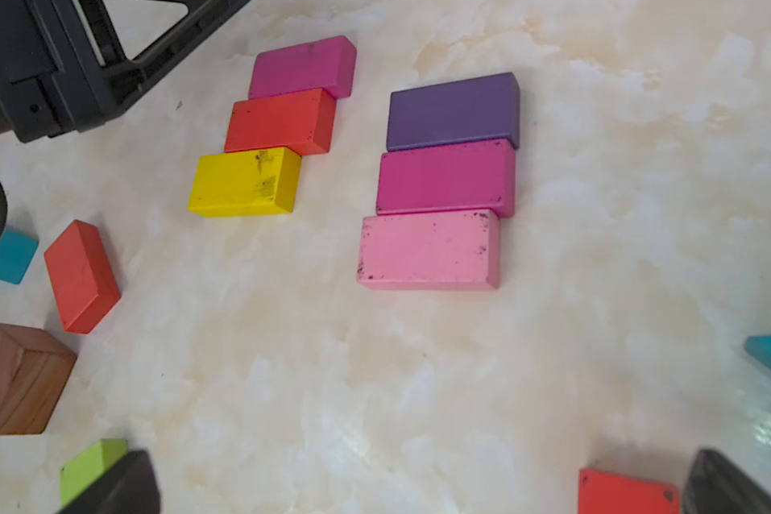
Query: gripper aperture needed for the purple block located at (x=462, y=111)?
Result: Around 28 millimeters, I'd say.
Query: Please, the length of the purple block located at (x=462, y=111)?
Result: Around 62 millimeters long.
